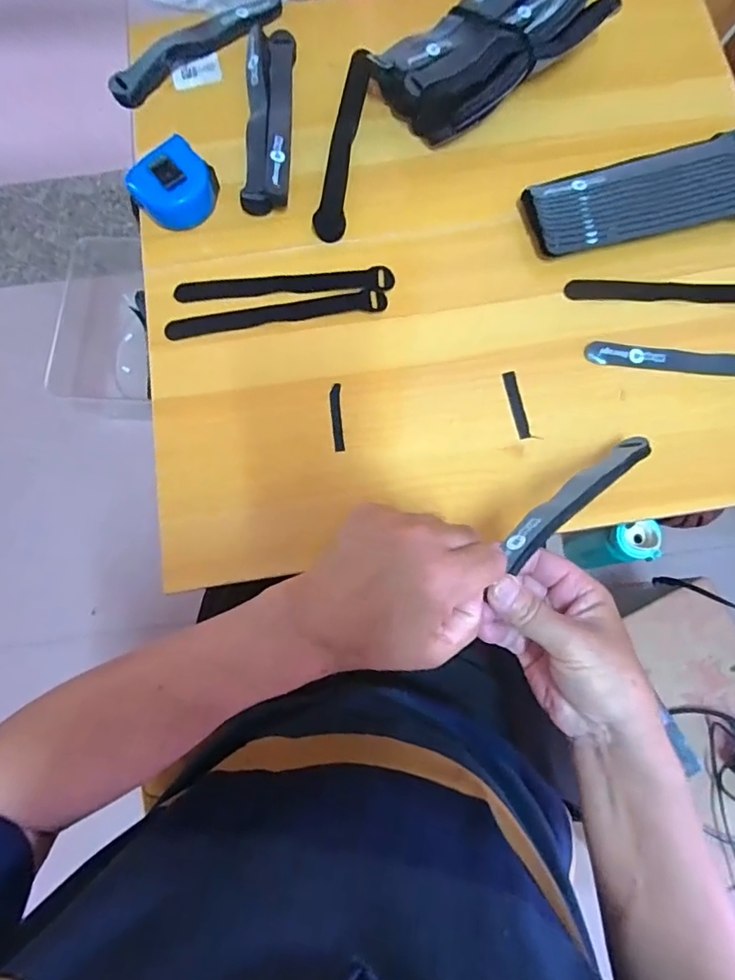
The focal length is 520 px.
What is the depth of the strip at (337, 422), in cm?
44.9
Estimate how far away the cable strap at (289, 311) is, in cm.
47.1
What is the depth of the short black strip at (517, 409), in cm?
44.8
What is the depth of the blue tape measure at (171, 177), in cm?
47.9
